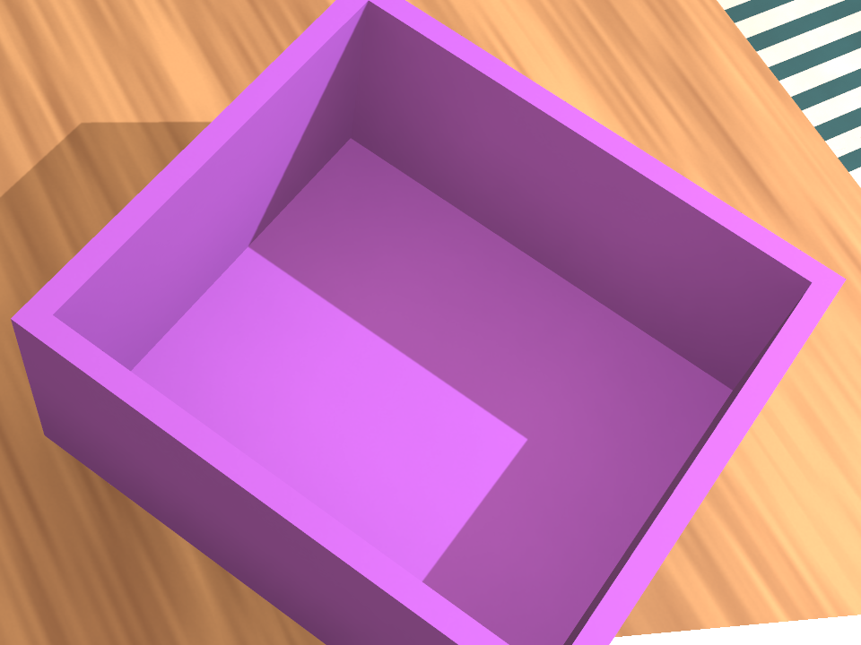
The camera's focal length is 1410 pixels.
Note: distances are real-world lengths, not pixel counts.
Estimate the distance that separates the spot at pixel (647, 577) and the spot at pixel (462, 336).
102 mm
Tell which is farther away: the spot at pixel (647, 577) or the spot at pixel (826, 526).
the spot at pixel (826, 526)
How far from the camera would you say the spot at pixel (604, 331) is?
365 mm
How far away from the viewer does the spot at pixel (462, 336) sit?
359 mm
